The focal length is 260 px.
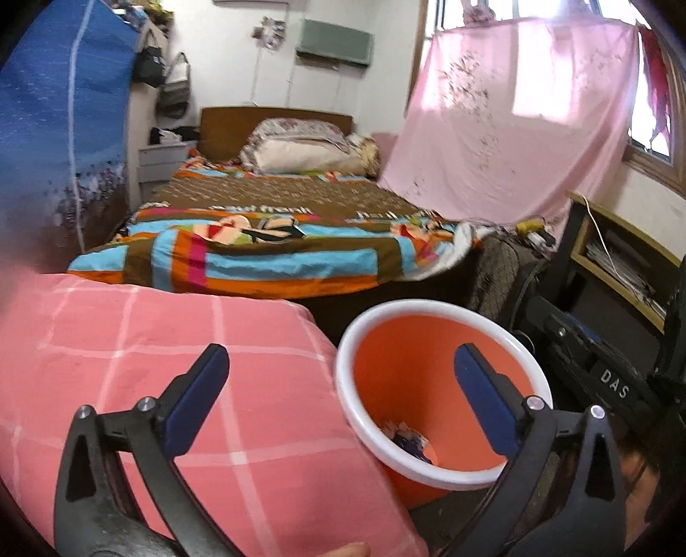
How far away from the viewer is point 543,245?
632 millimetres

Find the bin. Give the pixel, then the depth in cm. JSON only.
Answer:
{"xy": [428, 312], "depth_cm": 36.5}

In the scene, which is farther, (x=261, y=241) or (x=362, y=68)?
(x=362, y=68)

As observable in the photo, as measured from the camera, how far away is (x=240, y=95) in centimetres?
185.5

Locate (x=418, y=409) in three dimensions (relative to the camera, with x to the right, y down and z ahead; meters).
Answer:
(0.152, 0.259, 0.437)

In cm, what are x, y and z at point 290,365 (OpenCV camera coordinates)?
(-4.3, 8.3, 22.6)

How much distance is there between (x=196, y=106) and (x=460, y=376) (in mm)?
2624

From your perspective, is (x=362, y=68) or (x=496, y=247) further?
(x=362, y=68)

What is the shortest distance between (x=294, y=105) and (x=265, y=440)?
2.56m

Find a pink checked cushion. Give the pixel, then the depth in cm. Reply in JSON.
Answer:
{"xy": [150, 364], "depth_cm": 16.8}

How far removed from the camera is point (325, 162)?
182.1 cm

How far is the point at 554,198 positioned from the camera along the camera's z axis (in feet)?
2.31

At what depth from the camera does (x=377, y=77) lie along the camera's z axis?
6.053 ft

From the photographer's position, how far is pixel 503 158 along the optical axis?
920 mm

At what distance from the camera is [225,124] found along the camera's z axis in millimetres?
1860

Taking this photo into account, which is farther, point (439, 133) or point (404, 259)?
point (439, 133)

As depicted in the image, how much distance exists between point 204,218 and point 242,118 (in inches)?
66.98

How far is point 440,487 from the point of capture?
0.15m

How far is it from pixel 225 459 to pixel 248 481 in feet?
0.07
